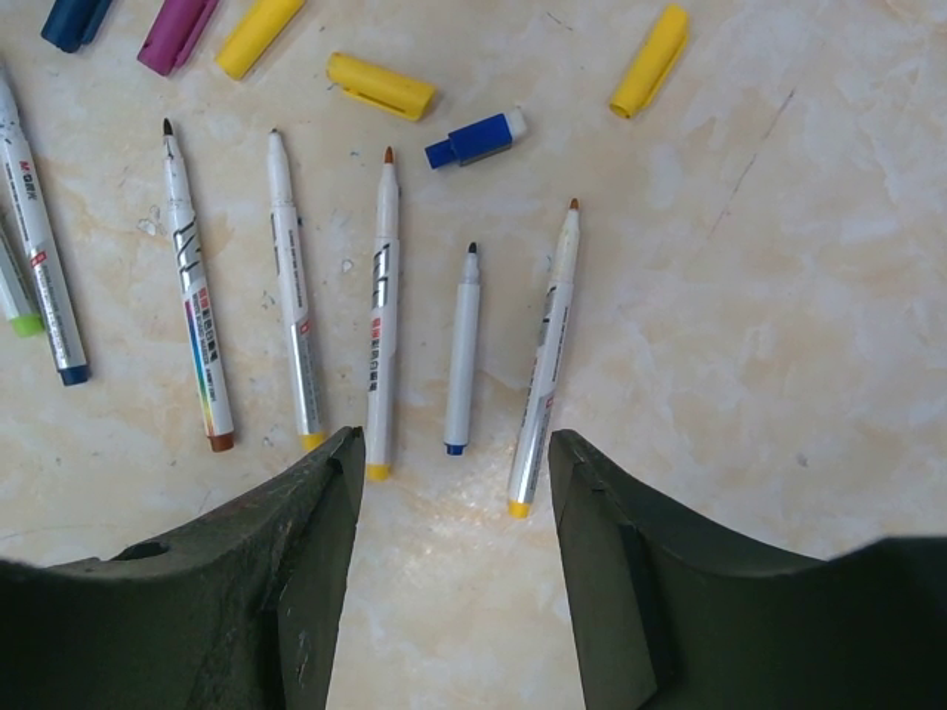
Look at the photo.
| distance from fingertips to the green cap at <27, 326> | 20.4 centimeters. |
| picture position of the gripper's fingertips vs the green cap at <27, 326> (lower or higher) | Lower. |
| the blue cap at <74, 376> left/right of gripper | Left. |
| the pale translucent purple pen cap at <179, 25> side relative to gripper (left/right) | Left. |
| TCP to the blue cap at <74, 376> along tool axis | 6.8 centimeters. |
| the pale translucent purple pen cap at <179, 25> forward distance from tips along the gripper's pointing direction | 15.9 centimeters. |
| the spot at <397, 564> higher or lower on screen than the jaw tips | Lower. |
